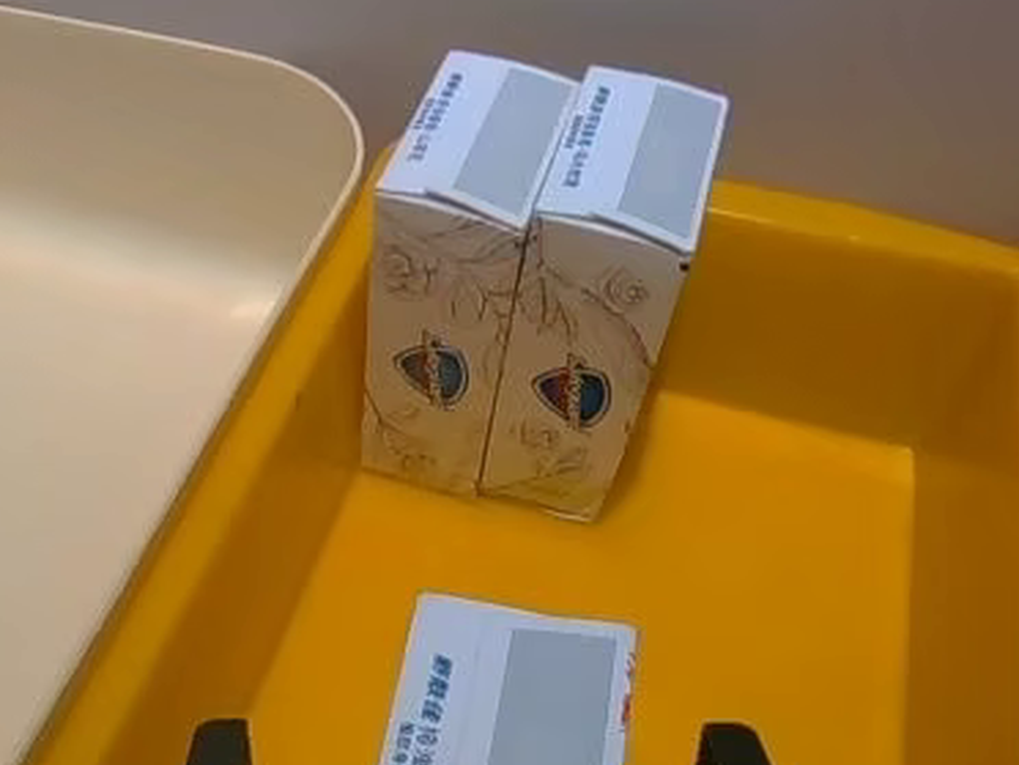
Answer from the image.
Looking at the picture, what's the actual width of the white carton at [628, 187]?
0.033 metres
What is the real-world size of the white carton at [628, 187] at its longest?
0.112 metres
